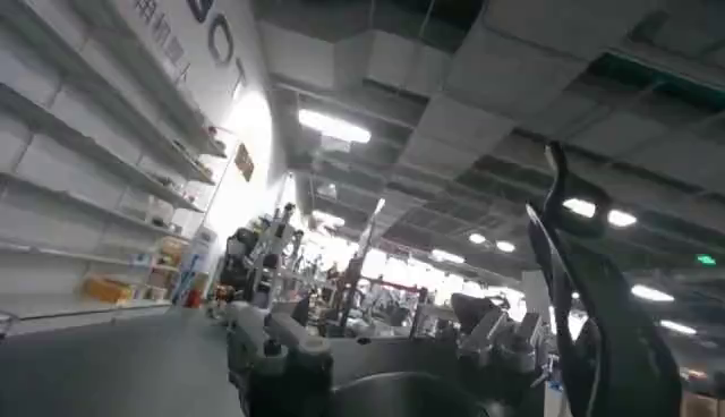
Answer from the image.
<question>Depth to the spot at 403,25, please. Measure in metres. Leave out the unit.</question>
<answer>3.23</answer>
